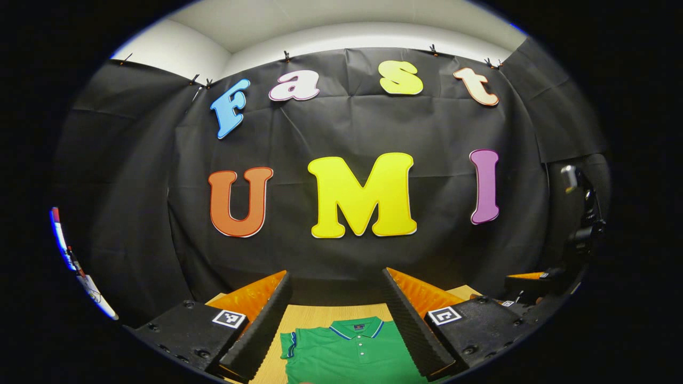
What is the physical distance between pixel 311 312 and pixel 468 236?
621 mm

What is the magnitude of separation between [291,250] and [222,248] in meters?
0.283

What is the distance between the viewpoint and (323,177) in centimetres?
49.7

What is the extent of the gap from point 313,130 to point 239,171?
0.301 metres

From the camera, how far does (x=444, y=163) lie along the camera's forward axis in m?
0.485

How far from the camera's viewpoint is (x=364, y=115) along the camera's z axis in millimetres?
512

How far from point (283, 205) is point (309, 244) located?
157mm

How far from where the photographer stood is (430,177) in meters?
0.483

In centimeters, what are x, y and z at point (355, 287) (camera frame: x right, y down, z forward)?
(4.9, 33.9, 46.9)

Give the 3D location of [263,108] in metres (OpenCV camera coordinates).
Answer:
(-0.293, -0.375, 0.532)

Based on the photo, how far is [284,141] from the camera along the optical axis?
0.521 m

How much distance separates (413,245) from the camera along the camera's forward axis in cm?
47.1

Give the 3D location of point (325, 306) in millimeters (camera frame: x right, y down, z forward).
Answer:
(-48, 443, 470)

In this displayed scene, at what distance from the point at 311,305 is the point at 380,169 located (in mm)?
566

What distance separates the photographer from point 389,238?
47.6 centimetres

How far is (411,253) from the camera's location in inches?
18.49

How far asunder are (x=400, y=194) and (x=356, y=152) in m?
0.196

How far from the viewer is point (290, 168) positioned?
1.678ft
